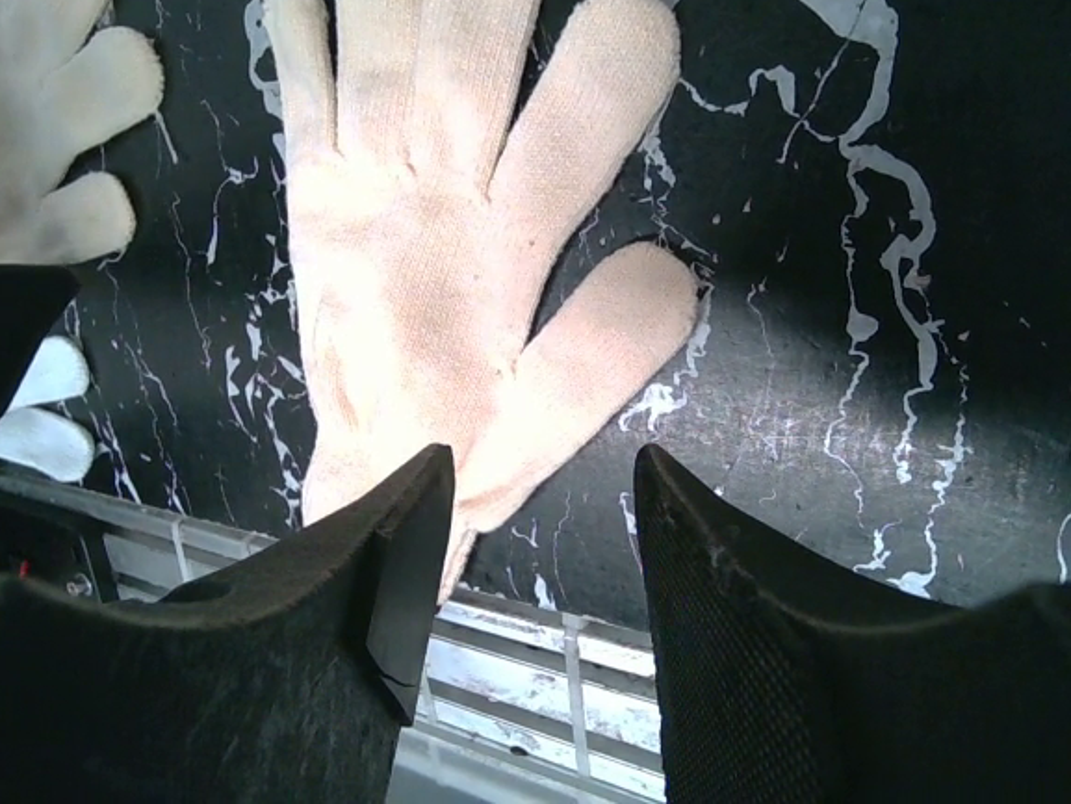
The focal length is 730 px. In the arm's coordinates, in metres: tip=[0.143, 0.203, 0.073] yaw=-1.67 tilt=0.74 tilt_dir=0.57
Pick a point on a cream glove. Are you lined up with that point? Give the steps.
Cream glove: pixel (433, 220)
Where the gripper would land if lowered straight down: (650, 385)
Offset right in the image ≈ -0.066 m
Offset up in the image ≈ 0.041 m
Image right, in the arm's axes = (cos(yaw), sin(yaw)) = (cos(-1.67), sin(-1.67)) = (-0.099, -0.995)
Image up, in the arm's axes = (-sin(yaw), cos(yaw)) = (0.995, -0.099)
Move = offset right * image right + offset up * image up = -0.066 * (-0.099, -0.995) + 0.041 * (0.995, -0.099) = (0.047, 0.062) m
Goal = tip + move = (0.143, 0.203) + (0.047, 0.062) = (0.190, 0.265) m
Length of the move = sqrt(0.047^2 + 0.062^2) = 0.078 m
Lined up (within 0.02 m)? 0.078 >= 0.02, so no
